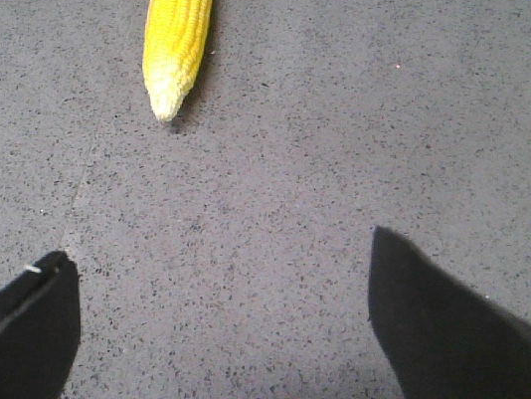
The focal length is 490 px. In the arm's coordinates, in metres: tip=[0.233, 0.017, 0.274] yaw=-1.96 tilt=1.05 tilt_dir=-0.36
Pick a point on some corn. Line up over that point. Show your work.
Corn: at (177, 21)
Where the gripper would land: below the picture
Error right in the picture ≈ -0.040 m
Error up in the picture ≈ 0.260 m
Picture right, in the arm's axes = (cos(yaw), sin(yaw)) = (cos(-1.96), sin(-1.96)) = (-0.379, -0.925)
Picture up, in the arm's axes = (-sin(yaw), cos(yaw)) = (0.925, -0.379)
Move = error right × picture right + error up × picture up = -0.040 × (-0.379, -0.925) + 0.260 × (0.925, -0.379) = (0.256, -0.062) m
Target = tip + move = (0.233, 0.017) + (0.256, -0.062) = (0.489, -0.045) m
Length of the move = √(0.256² + (-0.062)²) = 0.263 m
Lined up before moving (within 0.02 m)? 0.263 ≥ 0.02, so no
